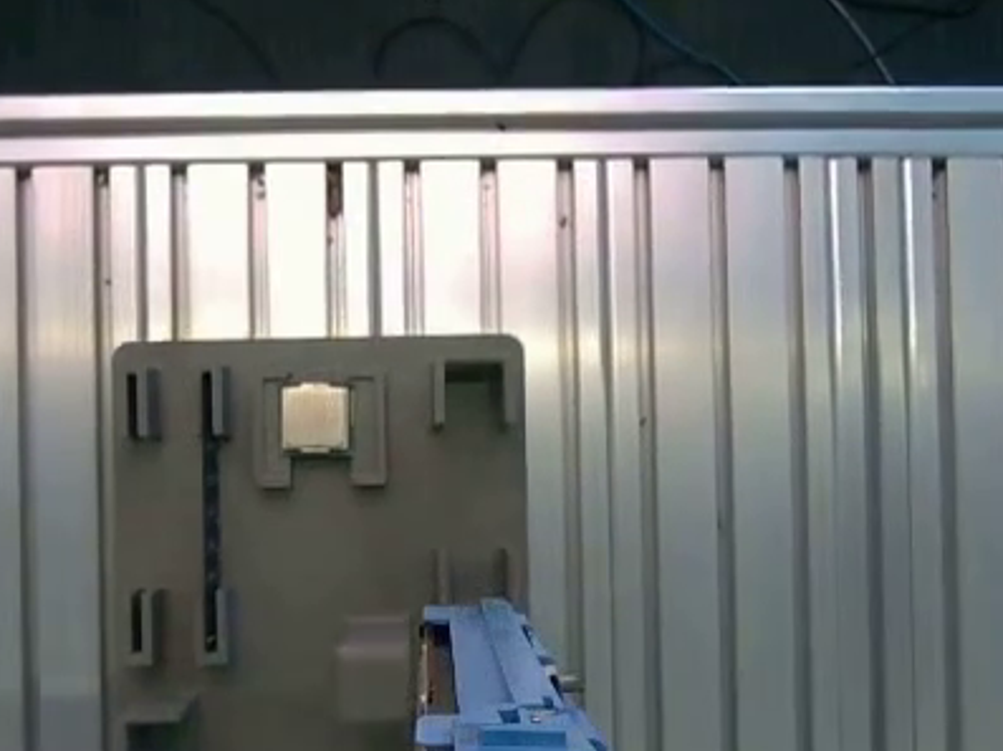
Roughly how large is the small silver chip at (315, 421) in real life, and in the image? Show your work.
Actual size ≈ 3.5 cm
Opposite edges: (315, 383), (315, 453)
Size in the image = 453 - 383 = 70 px
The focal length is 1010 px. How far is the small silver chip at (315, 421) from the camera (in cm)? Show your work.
Distance = focal length × actual size / size in the image = 1010 × 3.5 / 70 = 50.5 cm
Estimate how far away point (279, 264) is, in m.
0.52
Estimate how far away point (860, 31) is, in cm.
138.7
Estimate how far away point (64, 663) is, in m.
0.51
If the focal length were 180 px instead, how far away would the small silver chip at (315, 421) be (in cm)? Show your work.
Distance = focal length × actual size / size in the image = 180 × 3.5 / 70 = 9.0 cm
